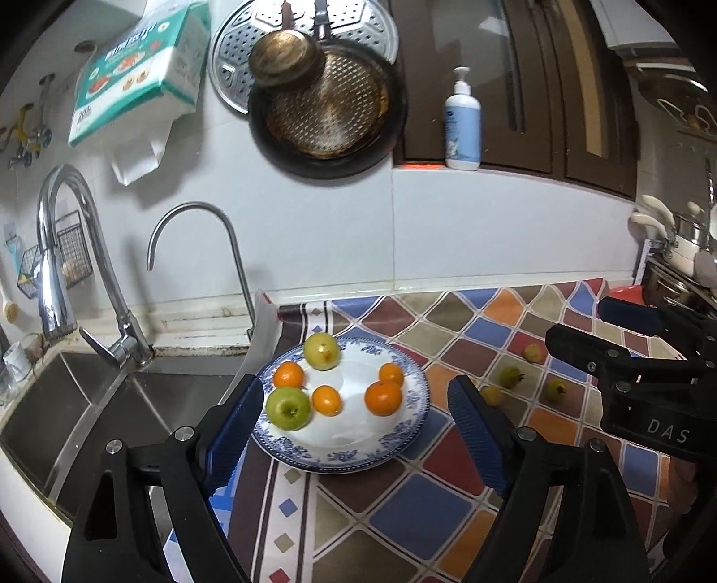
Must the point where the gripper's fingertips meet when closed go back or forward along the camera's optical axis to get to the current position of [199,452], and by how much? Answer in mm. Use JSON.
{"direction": "back", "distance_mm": 67}

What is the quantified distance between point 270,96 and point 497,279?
18.91 inches

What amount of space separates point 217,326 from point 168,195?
258mm

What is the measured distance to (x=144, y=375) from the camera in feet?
1.259

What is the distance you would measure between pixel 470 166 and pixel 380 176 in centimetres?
15.4

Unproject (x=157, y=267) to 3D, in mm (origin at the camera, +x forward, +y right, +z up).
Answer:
(427, -380, 72)

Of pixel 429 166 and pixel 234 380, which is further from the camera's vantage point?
pixel 429 166

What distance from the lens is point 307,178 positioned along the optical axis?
1.224 ft

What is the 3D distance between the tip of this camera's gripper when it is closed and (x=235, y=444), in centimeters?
6.7

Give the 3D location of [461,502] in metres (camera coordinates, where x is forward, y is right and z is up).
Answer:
(0.188, 0.095, -0.177)

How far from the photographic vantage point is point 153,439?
271mm

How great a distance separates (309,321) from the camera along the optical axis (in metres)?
0.457

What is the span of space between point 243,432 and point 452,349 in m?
0.350

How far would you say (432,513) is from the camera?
18.3 centimetres

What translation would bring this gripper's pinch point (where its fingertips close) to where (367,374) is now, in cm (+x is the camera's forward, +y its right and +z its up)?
(21.7, 1.5, -5.4)

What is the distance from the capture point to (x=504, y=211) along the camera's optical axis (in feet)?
1.339

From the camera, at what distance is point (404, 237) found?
428 millimetres

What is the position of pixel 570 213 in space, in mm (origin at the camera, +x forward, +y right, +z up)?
(405, 431, 183)

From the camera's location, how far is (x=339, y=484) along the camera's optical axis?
0.218 meters

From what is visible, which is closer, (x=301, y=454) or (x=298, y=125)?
(x=301, y=454)

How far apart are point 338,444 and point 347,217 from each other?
317mm

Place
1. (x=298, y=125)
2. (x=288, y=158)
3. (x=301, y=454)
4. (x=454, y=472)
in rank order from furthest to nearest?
(x=288, y=158) > (x=298, y=125) > (x=301, y=454) > (x=454, y=472)

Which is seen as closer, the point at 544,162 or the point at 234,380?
the point at 234,380

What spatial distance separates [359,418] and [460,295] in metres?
0.275

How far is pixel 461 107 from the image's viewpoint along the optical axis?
0.328m

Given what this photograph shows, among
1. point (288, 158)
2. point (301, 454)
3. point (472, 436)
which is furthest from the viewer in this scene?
point (288, 158)

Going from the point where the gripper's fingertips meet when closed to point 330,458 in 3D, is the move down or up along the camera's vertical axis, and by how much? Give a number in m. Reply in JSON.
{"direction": "down", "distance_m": 0.113}
